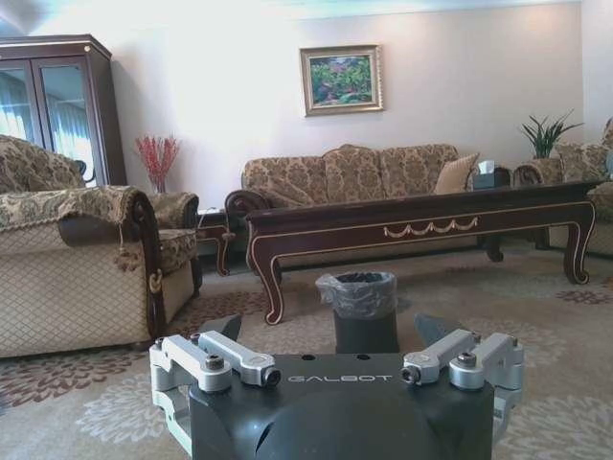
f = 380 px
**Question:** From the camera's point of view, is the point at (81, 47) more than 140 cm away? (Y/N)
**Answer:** Y.

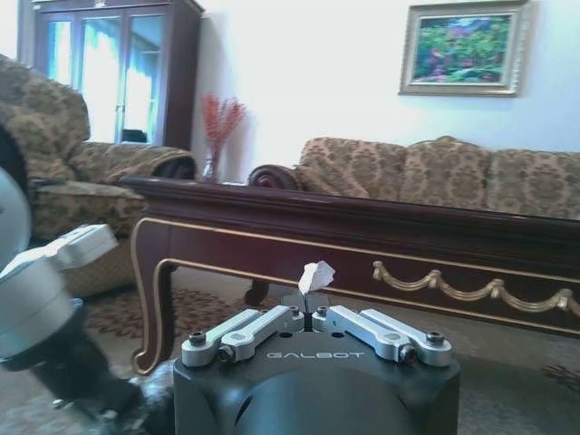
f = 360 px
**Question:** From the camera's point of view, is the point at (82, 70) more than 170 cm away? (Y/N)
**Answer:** Y.

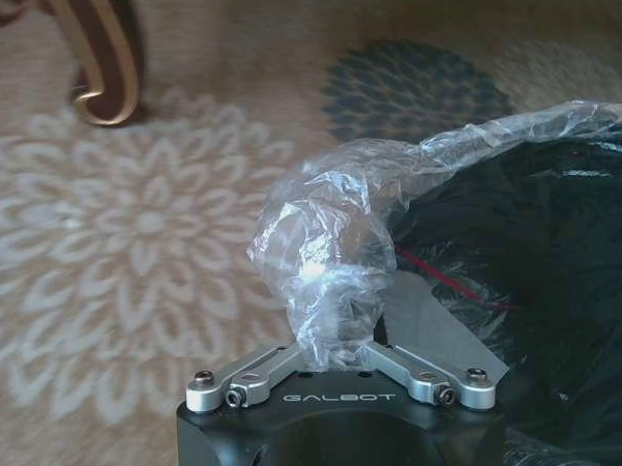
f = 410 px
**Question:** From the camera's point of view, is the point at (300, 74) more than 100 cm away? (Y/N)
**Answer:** N.

